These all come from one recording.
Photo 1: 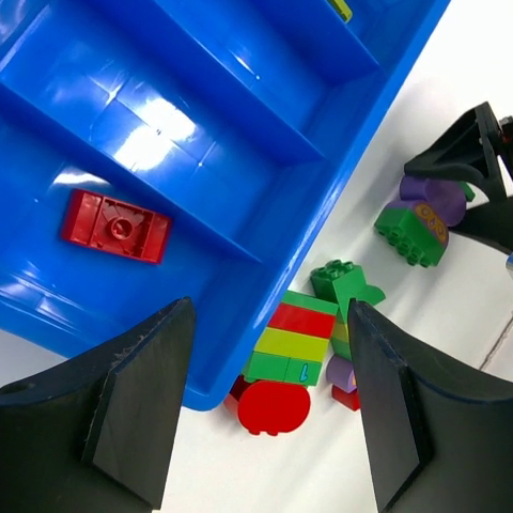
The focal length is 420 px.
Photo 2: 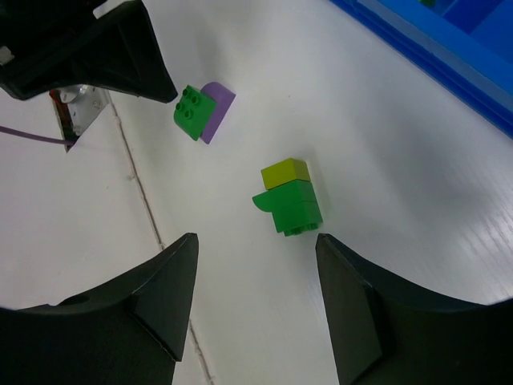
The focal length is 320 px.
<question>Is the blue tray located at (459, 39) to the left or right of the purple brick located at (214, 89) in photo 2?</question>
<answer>right</answer>
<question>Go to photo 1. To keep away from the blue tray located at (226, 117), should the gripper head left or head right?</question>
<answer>right</answer>
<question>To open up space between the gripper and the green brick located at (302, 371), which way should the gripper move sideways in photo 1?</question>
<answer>left</answer>
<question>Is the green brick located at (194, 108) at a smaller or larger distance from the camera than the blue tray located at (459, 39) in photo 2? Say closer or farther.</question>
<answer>farther</answer>
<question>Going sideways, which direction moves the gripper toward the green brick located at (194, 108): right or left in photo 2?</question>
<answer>left</answer>
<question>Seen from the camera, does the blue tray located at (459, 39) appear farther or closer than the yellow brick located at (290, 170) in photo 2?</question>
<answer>closer</answer>
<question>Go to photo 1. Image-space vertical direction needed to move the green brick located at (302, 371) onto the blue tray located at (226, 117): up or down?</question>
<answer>up</answer>
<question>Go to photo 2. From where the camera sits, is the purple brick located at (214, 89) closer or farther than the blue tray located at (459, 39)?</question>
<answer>farther</answer>
